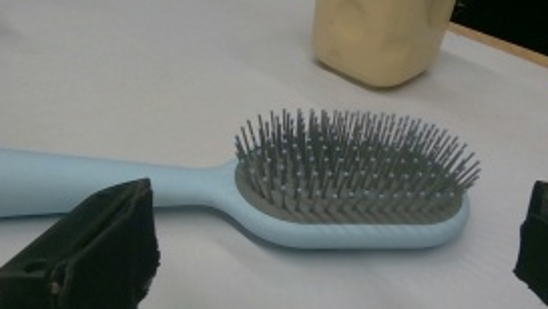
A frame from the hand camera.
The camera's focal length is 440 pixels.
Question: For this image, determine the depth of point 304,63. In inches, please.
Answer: 14.1 in

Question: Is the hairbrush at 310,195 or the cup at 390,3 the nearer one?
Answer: The hairbrush

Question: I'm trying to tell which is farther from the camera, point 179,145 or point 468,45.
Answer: Point 468,45

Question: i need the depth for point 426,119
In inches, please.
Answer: 11.7 in

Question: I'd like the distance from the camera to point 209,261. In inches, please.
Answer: 7.3 in

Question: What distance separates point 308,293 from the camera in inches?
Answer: 6.9 in

